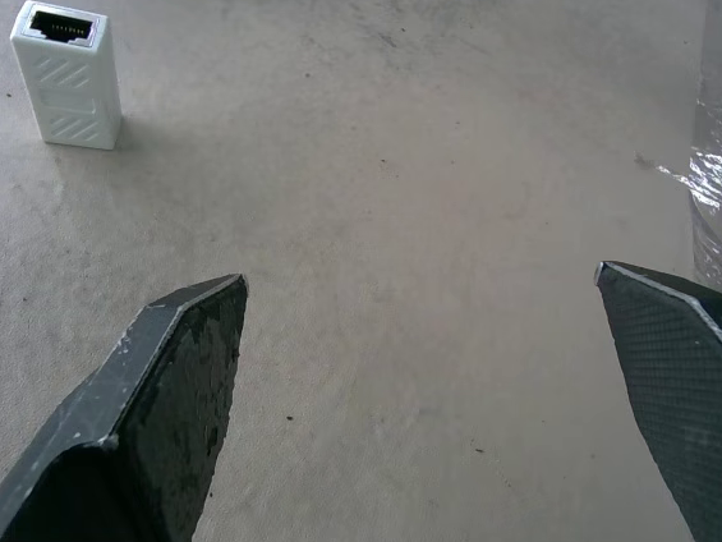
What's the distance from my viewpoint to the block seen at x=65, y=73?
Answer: ~5.6 inches
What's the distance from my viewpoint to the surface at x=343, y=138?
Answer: ~7.6 inches
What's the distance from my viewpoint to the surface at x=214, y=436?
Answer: ~3.3 inches
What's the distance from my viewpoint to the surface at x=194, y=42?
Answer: ~7.8 inches
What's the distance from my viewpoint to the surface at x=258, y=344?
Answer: ~5.5 inches
